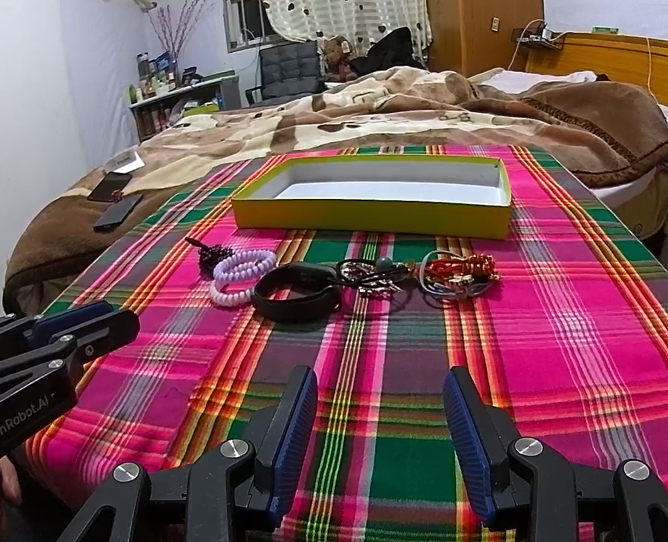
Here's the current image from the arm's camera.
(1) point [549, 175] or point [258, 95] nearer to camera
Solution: point [549, 175]
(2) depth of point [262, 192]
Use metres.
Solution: about 0.44 meters
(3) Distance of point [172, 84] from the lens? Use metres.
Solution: about 2.36 meters
